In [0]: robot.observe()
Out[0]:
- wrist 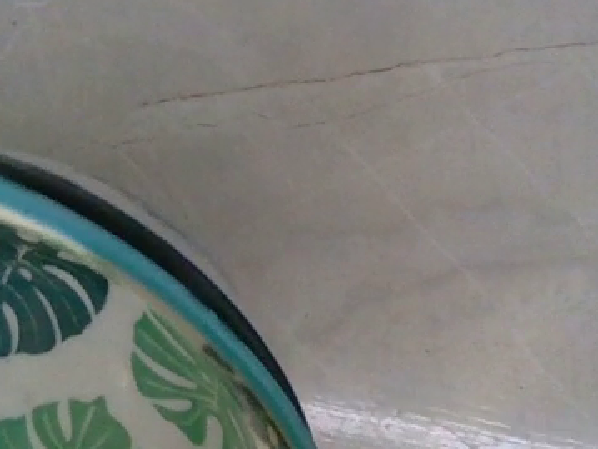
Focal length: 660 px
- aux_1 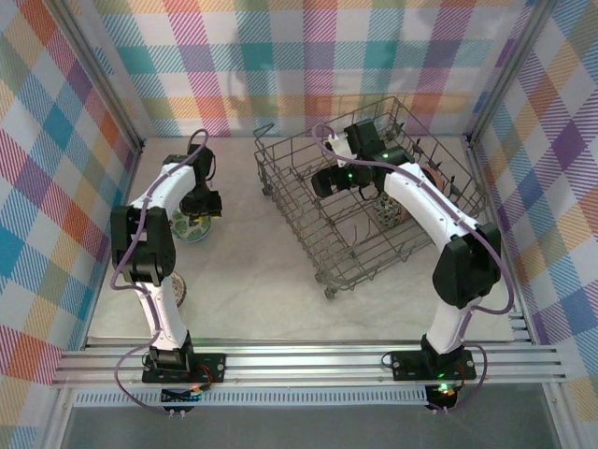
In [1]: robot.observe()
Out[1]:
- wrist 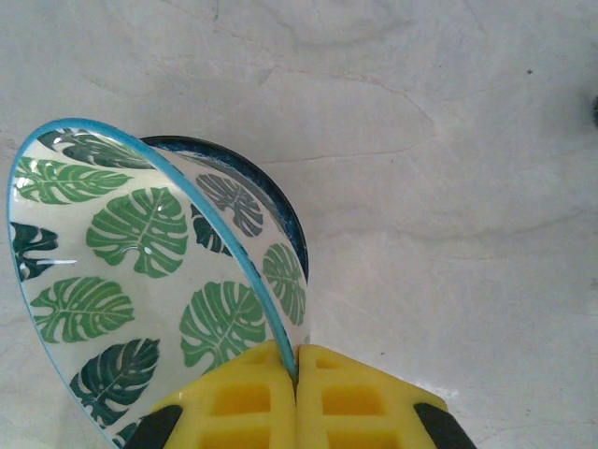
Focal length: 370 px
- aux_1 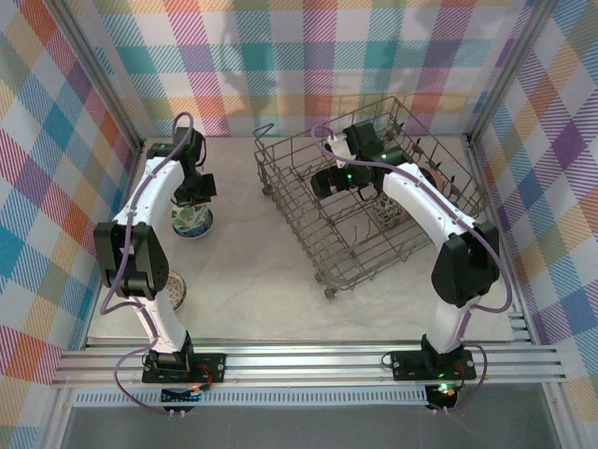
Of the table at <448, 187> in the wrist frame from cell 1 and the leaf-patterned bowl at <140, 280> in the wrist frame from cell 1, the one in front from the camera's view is the leaf-patterned bowl.
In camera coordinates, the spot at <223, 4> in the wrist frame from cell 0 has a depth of 12.4 cm.
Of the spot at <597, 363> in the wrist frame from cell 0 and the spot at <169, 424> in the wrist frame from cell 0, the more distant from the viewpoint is the spot at <597, 363> in the wrist frame from cell 0.
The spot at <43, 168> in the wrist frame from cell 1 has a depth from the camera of 12.3 cm.
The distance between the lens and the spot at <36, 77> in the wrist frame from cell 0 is 12.8 cm.
